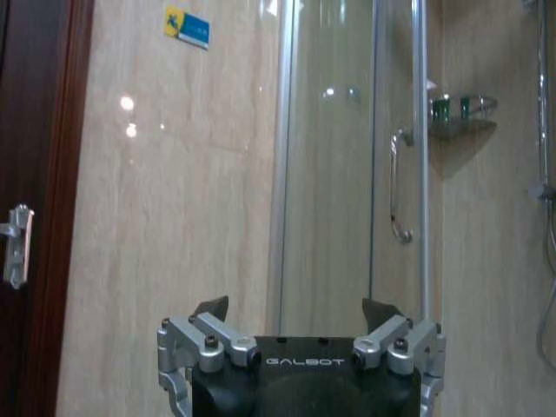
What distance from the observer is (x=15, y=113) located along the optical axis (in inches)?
26.89

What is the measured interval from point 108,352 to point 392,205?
2.214 ft

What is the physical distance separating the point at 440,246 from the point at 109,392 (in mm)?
1256

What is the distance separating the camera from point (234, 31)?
847mm

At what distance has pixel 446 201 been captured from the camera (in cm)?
125.0

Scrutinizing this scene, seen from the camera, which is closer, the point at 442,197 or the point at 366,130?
the point at 366,130

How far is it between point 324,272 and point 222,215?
1.023 ft

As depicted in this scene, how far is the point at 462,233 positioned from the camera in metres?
1.176

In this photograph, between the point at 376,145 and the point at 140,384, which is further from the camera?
the point at 140,384

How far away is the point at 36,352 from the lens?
1.934ft

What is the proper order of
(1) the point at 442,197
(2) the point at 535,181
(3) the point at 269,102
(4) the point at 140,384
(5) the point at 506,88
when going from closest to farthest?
(4) the point at 140,384 < (3) the point at 269,102 < (2) the point at 535,181 < (5) the point at 506,88 < (1) the point at 442,197

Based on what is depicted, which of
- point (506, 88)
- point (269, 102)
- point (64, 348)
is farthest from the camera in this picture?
point (506, 88)

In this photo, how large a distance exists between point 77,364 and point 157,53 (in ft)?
1.958

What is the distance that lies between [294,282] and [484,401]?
2.725ft

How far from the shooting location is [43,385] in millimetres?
590

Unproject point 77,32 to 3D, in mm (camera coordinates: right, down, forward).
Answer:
(-476, -309, 653)

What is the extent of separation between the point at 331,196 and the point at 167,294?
0.457m

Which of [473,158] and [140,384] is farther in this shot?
[473,158]

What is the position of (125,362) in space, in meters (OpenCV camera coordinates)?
(-0.378, 0.273, 0.674)

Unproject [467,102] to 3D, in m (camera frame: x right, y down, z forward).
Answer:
(0.760, -0.335, 1.164)

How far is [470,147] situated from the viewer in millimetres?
1188

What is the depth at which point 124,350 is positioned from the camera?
2.213ft

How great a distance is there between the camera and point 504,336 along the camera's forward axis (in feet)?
3.305
